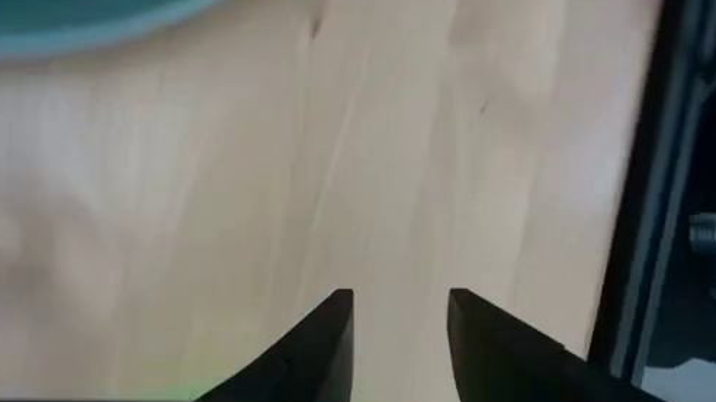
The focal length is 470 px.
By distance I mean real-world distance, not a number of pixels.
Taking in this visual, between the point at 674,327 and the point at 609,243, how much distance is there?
0.183 feet

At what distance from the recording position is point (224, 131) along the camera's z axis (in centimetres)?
15.4

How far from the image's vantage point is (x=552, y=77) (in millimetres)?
187

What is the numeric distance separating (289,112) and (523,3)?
0.326ft

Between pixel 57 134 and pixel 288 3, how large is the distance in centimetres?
8.3

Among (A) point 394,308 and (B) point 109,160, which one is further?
(A) point 394,308

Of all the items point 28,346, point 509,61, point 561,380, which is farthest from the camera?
point 509,61

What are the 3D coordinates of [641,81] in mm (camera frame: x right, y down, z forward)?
(118, -50, 198)

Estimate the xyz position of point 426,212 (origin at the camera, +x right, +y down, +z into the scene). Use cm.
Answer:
(2.5, 0.5, 17.6)

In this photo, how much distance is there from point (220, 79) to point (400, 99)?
0.06m

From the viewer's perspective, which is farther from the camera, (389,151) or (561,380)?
(389,151)

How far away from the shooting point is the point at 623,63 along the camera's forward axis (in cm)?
19.6

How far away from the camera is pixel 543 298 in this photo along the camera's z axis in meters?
0.19

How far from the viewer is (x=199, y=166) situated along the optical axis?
0.502 feet

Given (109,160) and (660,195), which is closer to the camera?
(109,160)

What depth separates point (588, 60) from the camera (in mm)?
191

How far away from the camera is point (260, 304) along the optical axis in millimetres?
161

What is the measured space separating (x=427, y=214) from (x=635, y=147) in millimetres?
97

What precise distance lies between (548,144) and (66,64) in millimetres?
171

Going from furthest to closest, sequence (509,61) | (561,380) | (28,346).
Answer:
(509,61)
(28,346)
(561,380)

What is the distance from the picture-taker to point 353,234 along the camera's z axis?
0.17 m

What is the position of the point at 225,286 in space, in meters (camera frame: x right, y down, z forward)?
(-0.045, 0.029, 0.158)

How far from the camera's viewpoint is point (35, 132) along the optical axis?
5.49 inches
